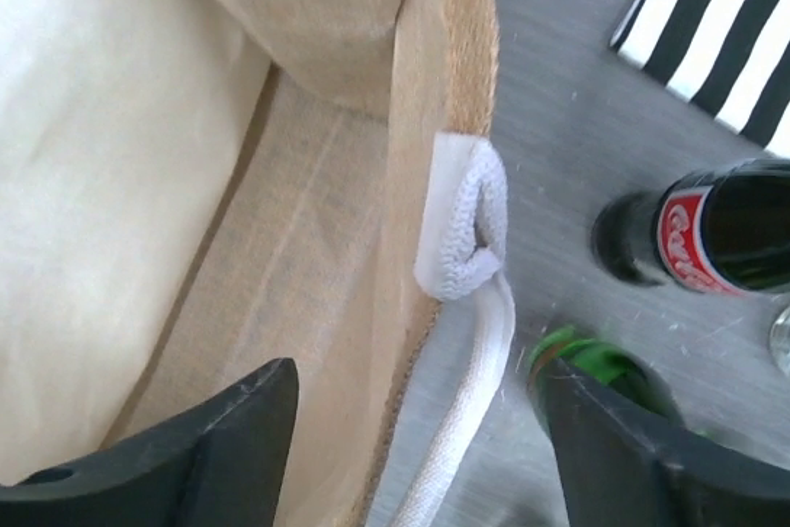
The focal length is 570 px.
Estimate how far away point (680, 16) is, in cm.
35.0
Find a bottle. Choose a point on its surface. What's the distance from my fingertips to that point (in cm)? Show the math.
Where the fingertips would meet: at (419, 372), depth ≈ 14.9 cm
Bottle: at (770, 225), depth ≈ 19.8 cm
Ahead = object depth − fingertip depth = 19.8 − 14.9 = 4.9 cm
Right of the fingertips ≈ 12.2 cm
Down from the fingertips ≈ -4.5 cm
Distance = √(ahead² + right² + down²) = √(4.9² + 12.2² + (-4.5)²) = 13.9 cm
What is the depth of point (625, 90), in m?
0.365
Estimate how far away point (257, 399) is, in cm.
11.6
